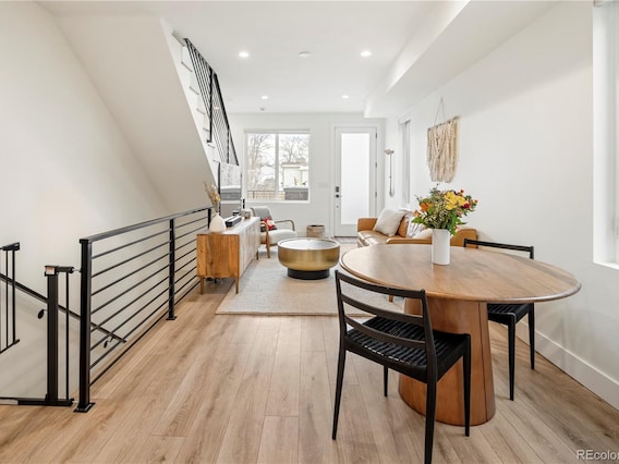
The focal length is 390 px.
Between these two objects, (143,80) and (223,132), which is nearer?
(143,80)

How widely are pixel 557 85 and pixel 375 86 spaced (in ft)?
12.2

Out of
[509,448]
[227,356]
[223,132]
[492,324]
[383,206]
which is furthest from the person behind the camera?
[383,206]

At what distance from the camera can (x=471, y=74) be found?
401 cm

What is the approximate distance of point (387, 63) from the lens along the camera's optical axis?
4963 millimetres

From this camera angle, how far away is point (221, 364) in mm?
2497

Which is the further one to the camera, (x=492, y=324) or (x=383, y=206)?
(x=383, y=206)

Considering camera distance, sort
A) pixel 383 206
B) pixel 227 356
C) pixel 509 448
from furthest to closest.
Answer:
pixel 383 206, pixel 227 356, pixel 509 448

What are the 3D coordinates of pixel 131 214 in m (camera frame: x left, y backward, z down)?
(2.19, -4.77, -0.22)

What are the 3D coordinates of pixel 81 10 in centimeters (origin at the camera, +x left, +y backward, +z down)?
(190, -322, -185)

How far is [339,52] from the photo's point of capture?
4507 mm

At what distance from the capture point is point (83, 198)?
12.8 ft

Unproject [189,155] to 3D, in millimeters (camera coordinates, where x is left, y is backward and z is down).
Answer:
(1452, -4691, -925)

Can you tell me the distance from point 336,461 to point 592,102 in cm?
235

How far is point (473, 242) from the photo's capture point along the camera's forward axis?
2786 mm

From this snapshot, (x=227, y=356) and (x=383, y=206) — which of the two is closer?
(x=227, y=356)

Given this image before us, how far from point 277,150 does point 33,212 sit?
5.52m

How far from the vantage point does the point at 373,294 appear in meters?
4.02

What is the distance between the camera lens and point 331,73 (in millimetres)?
5331

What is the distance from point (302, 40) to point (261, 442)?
12.3 feet

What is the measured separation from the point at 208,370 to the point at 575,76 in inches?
113

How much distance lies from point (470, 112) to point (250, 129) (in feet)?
16.6

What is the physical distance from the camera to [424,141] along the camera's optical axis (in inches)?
223
